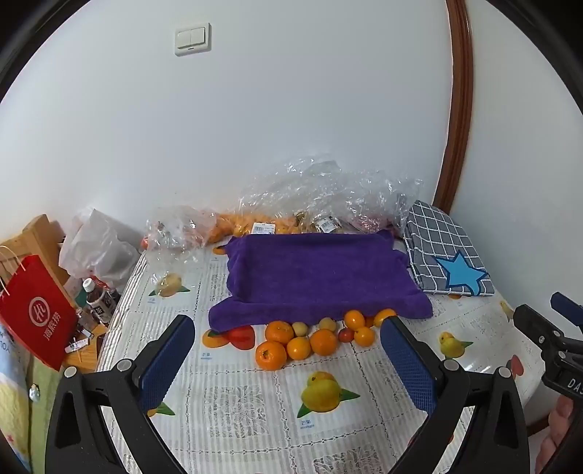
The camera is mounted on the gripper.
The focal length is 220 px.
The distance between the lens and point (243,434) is 0.199 meters.
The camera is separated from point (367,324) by 0.346 meters.
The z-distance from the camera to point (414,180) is 0.546 meters.
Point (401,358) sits 0.083 meters from the camera.
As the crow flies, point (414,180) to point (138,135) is 0.775 meters.
